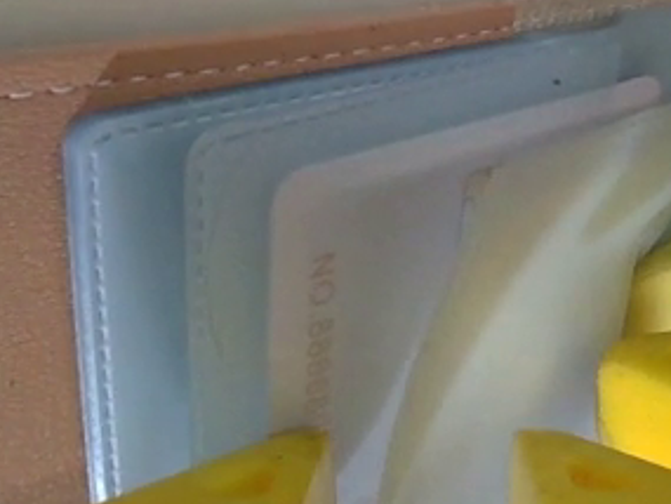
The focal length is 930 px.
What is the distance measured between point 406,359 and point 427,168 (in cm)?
2.4

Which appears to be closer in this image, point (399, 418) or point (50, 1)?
point (50, 1)

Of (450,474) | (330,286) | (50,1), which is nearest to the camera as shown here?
(50,1)

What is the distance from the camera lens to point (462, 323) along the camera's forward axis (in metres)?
0.11

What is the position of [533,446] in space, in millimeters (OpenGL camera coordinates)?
(18, -18, -87)

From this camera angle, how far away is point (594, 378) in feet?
0.41

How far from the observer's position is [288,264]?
0.302 feet

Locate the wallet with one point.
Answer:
[5,253]

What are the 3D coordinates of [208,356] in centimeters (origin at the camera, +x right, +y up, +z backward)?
(-1.2, -1.0, -9.3)

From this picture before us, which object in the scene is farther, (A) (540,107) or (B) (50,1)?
(A) (540,107)

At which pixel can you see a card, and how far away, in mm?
(359,253), 96 mm

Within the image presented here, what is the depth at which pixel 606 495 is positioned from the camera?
0.08m

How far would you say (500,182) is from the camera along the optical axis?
0.338 ft

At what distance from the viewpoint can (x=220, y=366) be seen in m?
0.09

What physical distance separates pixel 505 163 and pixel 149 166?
0.135ft

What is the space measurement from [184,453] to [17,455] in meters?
0.02

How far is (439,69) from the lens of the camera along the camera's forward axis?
0.300 ft

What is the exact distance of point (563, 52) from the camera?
9.9 centimetres
